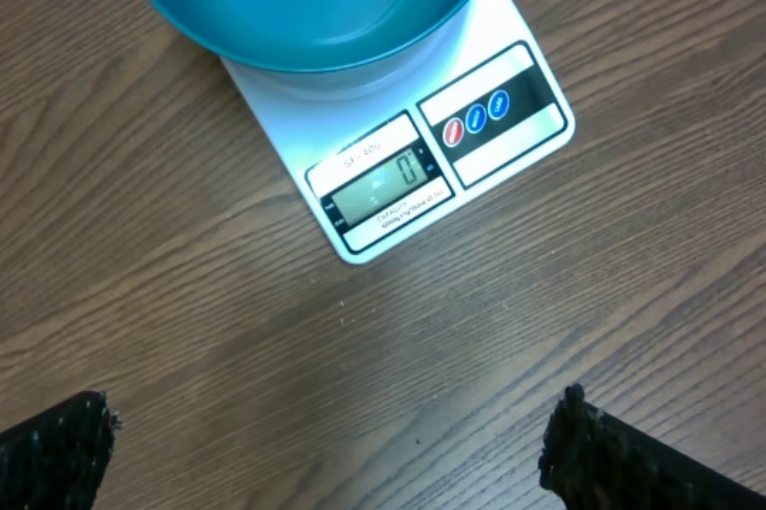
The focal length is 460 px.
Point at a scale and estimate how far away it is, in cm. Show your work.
Location: (406, 132)
Opposite edges: (286, 166), (526, 25)
Size in the image = √((526 − 286)² + (166 − 25)²) = 278 px
True size ≈ 15.1 cm
Depth = focal length × true size / size in the image = 460 × 15.1 / 278 = 25.0 cm
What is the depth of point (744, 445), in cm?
26.9
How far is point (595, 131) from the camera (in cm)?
26.8
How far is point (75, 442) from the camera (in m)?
0.083
